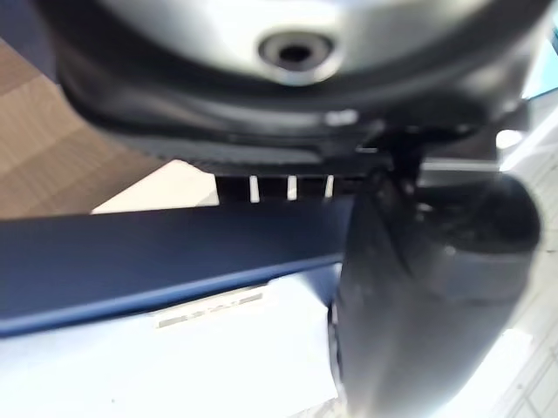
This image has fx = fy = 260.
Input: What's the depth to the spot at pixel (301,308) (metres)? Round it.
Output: 0.09 metres
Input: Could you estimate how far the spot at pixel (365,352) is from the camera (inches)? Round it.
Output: 3 inches
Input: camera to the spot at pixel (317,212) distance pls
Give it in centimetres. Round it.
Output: 10 centimetres
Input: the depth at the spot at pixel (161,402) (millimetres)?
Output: 95 millimetres
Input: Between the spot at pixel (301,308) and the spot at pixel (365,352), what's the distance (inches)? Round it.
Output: 1 inch
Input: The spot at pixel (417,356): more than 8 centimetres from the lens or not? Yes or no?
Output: no
